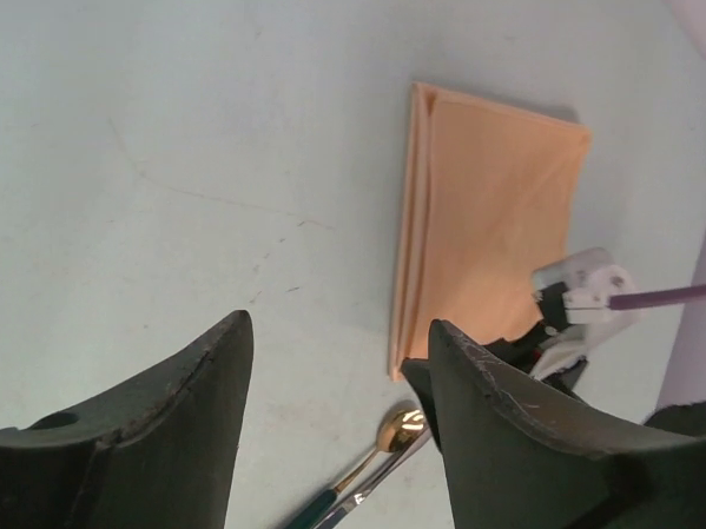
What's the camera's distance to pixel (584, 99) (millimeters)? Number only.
549
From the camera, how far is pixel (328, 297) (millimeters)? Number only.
387
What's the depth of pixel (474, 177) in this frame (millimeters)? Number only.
458
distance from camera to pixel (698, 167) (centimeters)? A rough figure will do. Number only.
76
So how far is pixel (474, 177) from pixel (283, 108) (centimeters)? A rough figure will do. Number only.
20
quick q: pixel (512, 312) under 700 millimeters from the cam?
yes
